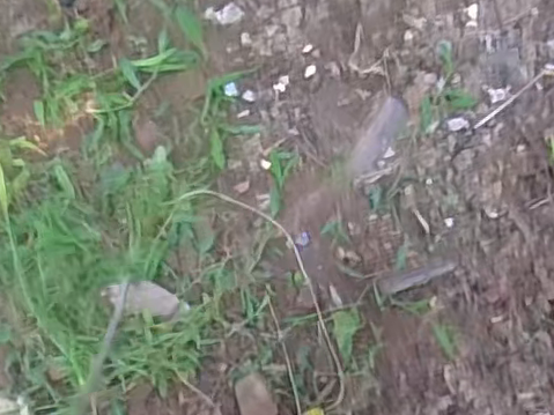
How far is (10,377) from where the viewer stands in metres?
0.622

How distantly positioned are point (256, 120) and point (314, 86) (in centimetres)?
7.1

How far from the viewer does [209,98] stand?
0.767m

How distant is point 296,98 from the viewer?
2.475 ft

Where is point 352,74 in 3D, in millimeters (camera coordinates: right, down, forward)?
(79, -137, 753)

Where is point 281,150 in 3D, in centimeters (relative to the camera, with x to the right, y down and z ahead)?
(0.5, -5.7, 73.6)

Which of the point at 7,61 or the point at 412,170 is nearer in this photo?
the point at 412,170

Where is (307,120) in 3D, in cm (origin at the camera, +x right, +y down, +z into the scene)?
(3.1, -8.8, 74.2)

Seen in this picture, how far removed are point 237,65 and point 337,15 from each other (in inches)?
4.70

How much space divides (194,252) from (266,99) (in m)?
0.187

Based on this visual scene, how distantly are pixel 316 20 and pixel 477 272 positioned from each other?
1.068 ft

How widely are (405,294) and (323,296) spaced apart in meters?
0.082

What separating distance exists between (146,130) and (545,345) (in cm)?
47.1

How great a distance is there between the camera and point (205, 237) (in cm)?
69.6

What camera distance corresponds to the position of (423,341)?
690 millimetres

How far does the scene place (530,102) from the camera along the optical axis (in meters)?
0.709

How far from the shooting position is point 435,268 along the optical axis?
68.9 cm

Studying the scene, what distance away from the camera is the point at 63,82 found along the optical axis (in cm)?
77.4

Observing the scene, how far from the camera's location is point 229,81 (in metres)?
0.765
